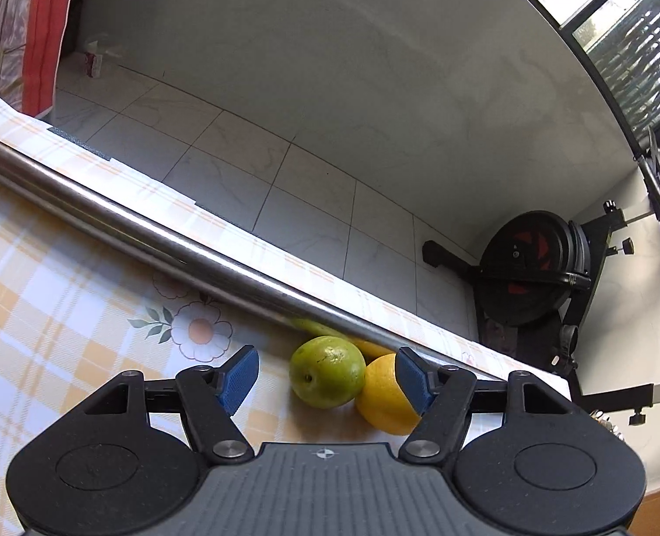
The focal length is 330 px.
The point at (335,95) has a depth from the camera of 103.5cm.
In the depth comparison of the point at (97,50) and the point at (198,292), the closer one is the point at (198,292).
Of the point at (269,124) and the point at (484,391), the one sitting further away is the point at (269,124).
